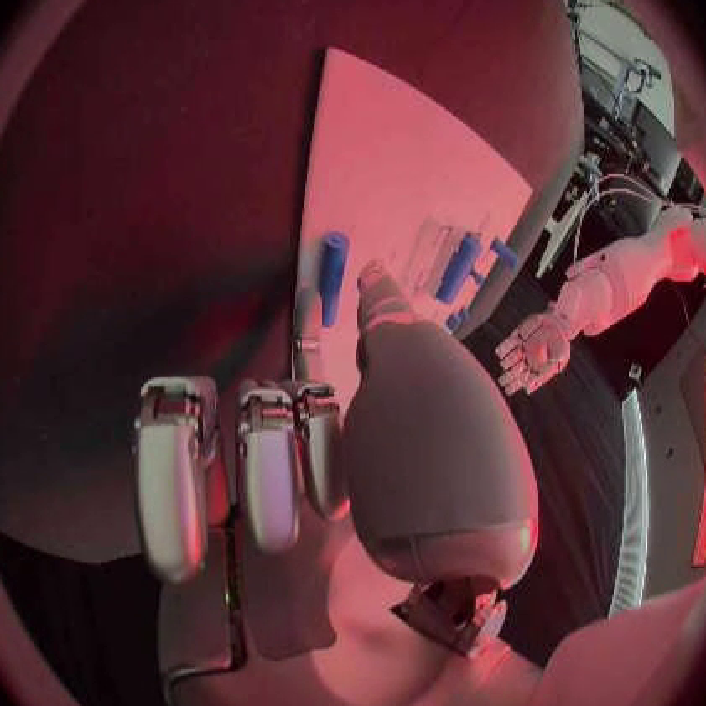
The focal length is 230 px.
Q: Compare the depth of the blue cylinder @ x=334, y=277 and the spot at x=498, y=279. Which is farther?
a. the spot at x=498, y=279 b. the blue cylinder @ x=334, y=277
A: a
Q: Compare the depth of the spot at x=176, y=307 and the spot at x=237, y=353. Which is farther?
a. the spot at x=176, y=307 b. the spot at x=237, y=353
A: b
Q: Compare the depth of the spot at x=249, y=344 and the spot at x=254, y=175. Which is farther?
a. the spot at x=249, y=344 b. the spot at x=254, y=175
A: a
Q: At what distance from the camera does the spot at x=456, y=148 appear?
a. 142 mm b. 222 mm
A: a
